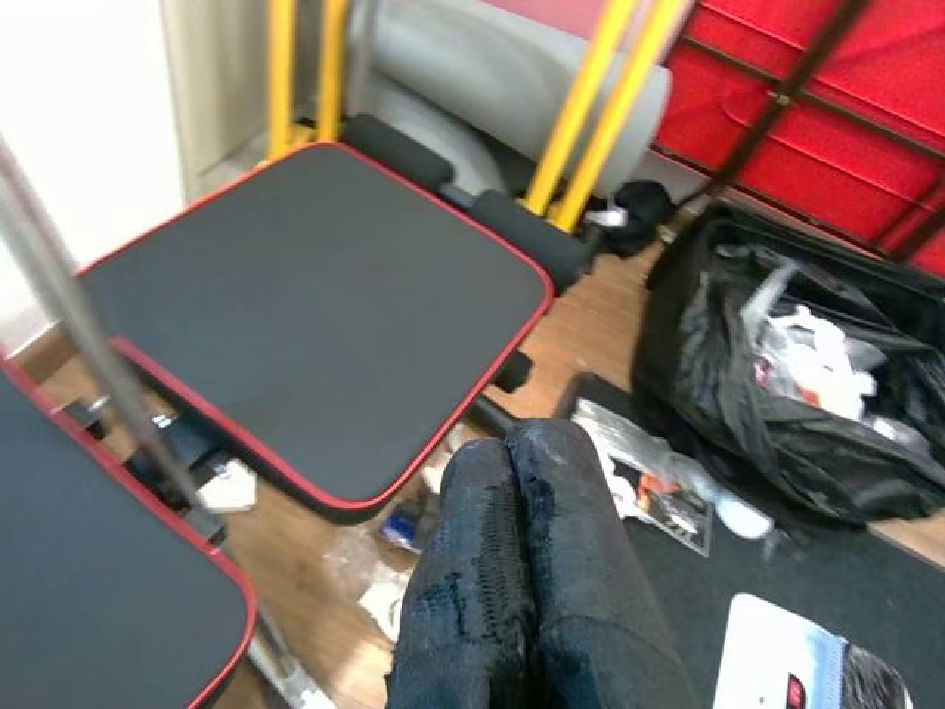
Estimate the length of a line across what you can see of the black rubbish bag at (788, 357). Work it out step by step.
True size ≈ 47.9 cm
Opposite edges: (788, 229), (788, 523)
Apparent size = 523 − 229 = 294 px
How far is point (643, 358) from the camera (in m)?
1.024
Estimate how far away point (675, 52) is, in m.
1.120
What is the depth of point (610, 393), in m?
1.043
